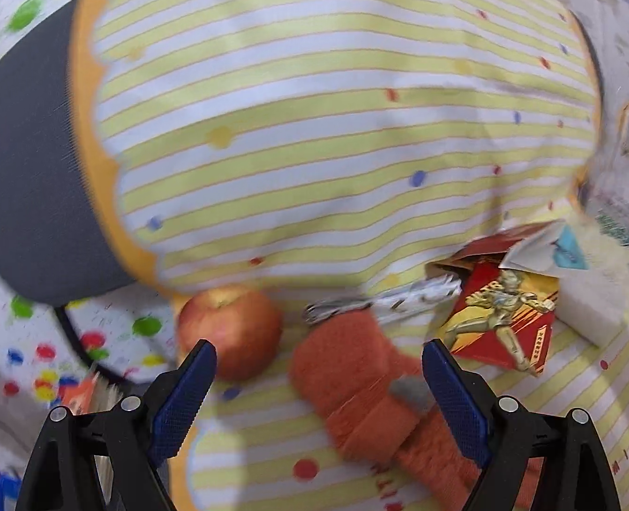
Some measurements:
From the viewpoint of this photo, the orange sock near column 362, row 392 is 0.155 m away.
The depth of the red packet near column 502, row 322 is 0.166 m.
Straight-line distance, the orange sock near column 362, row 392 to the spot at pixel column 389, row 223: 0.126 m.
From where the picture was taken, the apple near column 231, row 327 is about 0.183 m away.
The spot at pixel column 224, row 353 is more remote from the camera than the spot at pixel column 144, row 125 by 0.037 m.
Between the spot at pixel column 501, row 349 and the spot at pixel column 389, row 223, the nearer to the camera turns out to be the spot at pixel column 501, row 349.
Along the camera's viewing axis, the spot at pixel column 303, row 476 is 0.134 m out.
